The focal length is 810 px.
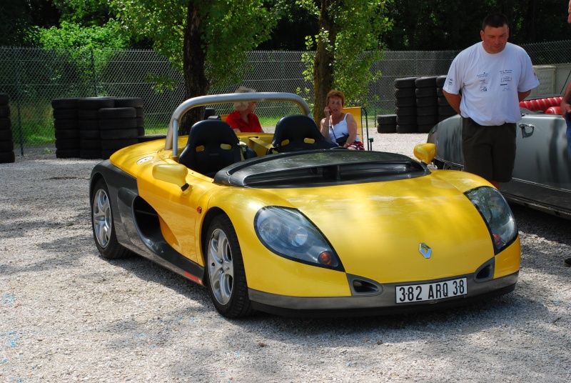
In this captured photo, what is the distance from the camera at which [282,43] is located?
38.5 metres

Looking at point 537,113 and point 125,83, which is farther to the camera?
point 125,83

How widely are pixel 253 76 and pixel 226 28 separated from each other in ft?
38.8

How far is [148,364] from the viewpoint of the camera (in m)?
4.14

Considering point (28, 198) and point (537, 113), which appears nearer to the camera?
point (537, 113)

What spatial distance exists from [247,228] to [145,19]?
8417mm

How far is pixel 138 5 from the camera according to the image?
11.8 meters

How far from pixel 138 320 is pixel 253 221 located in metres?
1.01

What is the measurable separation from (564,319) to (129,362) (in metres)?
2.48

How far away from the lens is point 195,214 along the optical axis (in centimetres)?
526

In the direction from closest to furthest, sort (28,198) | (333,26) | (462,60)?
(462,60) → (28,198) → (333,26)

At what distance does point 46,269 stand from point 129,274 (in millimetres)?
777

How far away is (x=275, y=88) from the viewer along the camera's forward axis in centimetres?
2392

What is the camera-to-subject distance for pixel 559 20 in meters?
40.9

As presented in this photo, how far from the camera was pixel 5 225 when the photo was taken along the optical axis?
28.9ft

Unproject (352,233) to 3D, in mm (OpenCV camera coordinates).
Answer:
(373, 233, 4535)

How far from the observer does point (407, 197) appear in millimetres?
4980

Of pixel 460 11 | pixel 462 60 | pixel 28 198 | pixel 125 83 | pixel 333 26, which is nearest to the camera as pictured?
pixel 462 60

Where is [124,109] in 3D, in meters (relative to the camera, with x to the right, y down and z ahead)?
(-3.12, -1.58, 15.73)

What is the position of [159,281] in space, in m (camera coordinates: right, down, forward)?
(-0.94, 0.67, 6.04)

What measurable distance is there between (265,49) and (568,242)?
105 ft

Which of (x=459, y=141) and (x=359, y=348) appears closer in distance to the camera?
(x=359, y=348)

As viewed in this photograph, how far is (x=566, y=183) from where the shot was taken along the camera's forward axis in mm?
6414
